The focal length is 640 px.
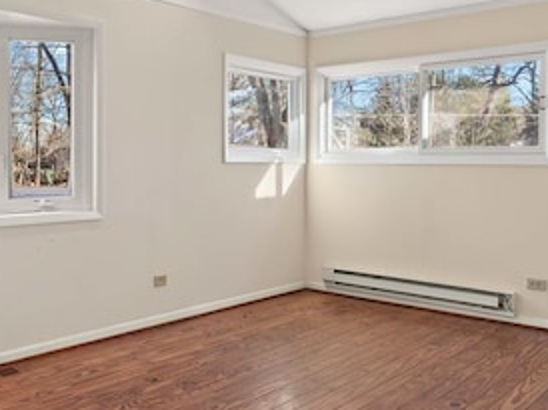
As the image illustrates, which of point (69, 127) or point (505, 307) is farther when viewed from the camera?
point (505, 307)

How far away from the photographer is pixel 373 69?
6.00 metres

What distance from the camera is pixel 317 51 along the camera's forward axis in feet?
20.8

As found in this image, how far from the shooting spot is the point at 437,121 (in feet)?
18.8

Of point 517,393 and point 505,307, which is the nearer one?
point 517,393

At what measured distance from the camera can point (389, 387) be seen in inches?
147

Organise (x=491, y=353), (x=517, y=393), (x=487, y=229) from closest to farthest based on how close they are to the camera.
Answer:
(x=517, y=393)
(x=491, y=353)
(x=487, y=229)

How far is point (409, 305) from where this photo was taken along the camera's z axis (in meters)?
5.81

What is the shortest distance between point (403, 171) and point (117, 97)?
2.66 m

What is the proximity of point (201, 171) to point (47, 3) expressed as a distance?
183 centimetres

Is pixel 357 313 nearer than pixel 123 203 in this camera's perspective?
No

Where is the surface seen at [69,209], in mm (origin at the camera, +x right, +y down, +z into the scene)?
(-1429, 28, 4273)

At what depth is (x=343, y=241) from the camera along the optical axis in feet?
20.3

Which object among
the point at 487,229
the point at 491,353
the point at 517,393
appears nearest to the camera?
the point at 517,393

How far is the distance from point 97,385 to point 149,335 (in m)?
1.10

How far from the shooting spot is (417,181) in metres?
5.78

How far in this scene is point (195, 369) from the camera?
12.5 feet

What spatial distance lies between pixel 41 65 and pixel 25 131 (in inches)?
18.8

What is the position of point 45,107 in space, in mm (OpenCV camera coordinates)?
(-1584, -684, 4207)

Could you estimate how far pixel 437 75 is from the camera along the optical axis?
572 centimetres

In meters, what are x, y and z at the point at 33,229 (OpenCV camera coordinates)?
(-1.52, 0.15, 3.83)

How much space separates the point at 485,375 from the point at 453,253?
1.68 meters

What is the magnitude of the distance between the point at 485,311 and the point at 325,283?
1398 mm
